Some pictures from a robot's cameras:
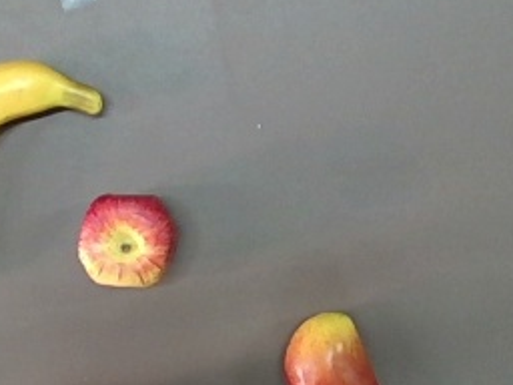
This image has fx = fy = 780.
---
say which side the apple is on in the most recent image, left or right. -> left
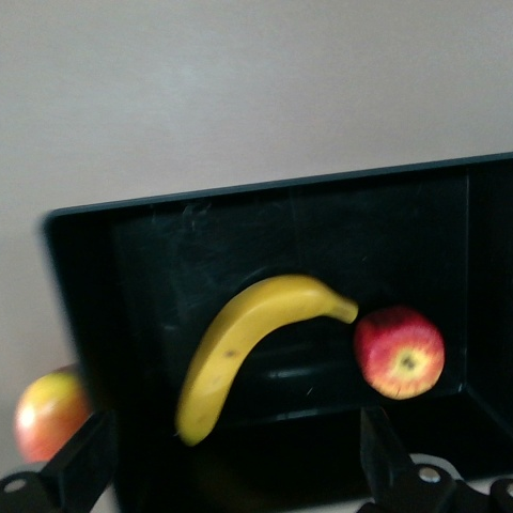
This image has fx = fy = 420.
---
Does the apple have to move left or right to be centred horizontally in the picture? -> left
